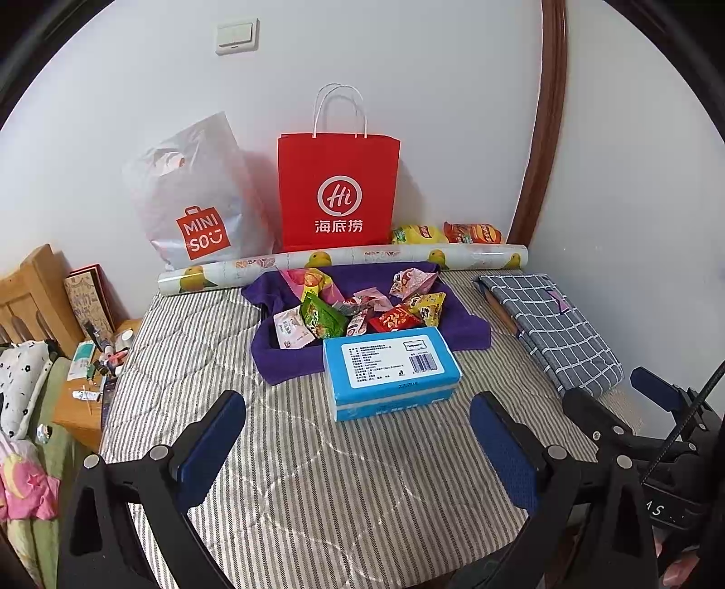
What distance separates the striped mattress seen at [317, 489] from the camera, in inches? Round it.
10
Which of the spot at [176, 372] and the spot at [434, 144] is at the greater distance from the camera?
spot at [434, 144]
Quick sanity check: the spot at [169, 487] more than 1 in out from the camera?
yes
Which one's nearer, the spot at [545, 472] or the spot at [161, 251]?
spot at [545, 472]
